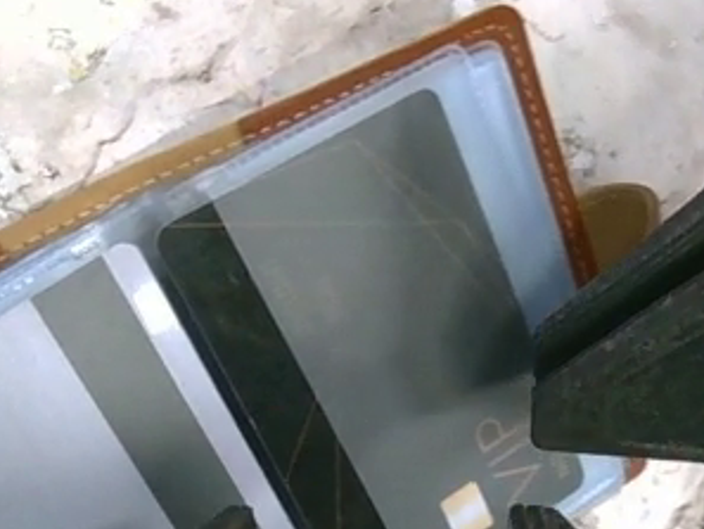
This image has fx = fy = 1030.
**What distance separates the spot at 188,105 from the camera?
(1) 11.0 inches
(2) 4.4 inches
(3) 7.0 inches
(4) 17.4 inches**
3

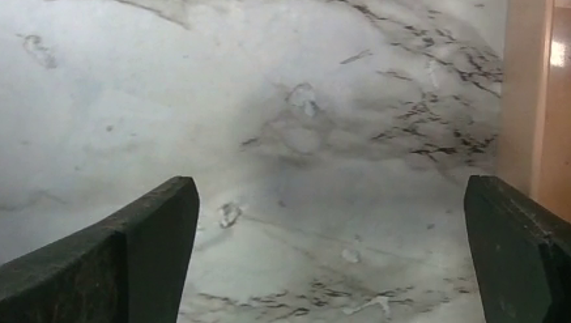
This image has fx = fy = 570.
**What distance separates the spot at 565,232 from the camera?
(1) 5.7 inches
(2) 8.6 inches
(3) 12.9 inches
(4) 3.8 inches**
4

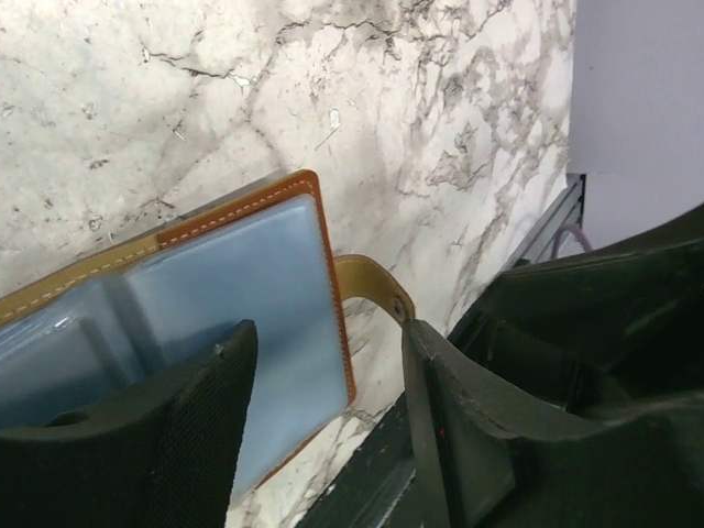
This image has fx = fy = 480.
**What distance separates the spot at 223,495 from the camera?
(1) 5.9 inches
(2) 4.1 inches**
2

